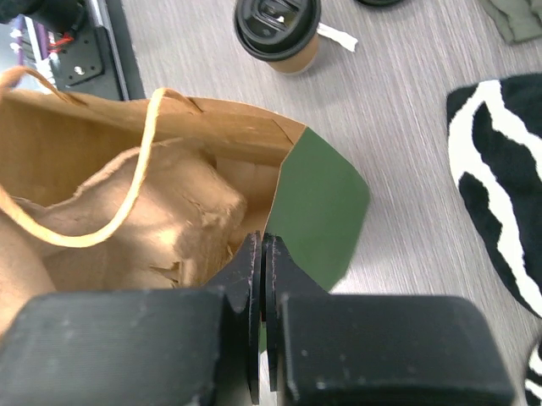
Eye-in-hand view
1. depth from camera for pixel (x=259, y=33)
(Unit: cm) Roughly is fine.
32
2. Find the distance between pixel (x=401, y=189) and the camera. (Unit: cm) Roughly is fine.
39
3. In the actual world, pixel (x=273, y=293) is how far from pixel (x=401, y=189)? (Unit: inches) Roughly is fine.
14
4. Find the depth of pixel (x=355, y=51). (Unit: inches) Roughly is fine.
16
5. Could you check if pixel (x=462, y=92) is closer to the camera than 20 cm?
No
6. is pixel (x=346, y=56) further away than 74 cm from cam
No
